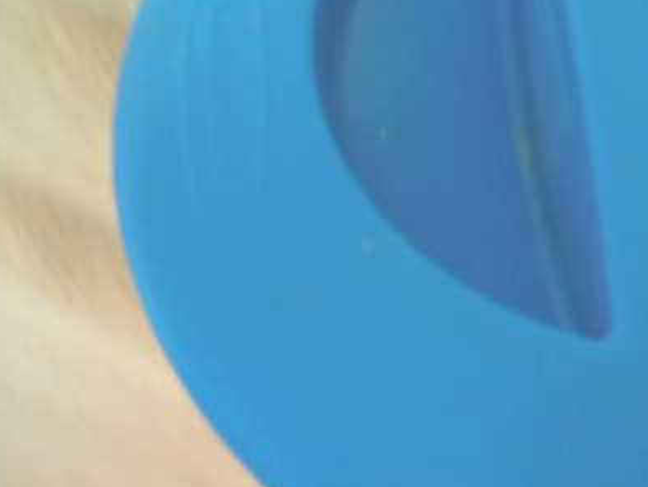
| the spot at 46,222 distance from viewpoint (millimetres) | 534 |
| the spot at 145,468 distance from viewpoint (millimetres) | 500 |
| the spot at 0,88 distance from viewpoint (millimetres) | 552 |
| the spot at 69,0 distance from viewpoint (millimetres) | 561 |
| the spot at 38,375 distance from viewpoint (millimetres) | 515 |
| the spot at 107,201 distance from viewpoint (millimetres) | 536 |
